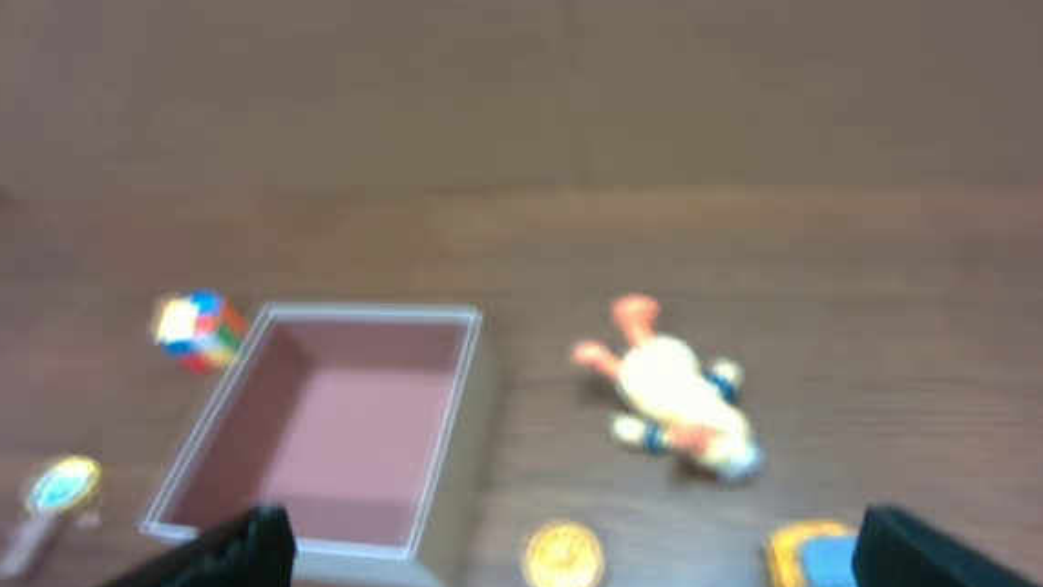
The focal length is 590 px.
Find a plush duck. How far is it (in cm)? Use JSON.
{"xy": [689, 423], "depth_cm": 43.6}
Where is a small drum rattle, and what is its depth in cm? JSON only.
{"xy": [61, 500], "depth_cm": 50.9}
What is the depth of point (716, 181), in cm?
66.0
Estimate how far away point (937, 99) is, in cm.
55.1
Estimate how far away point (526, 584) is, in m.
0.425
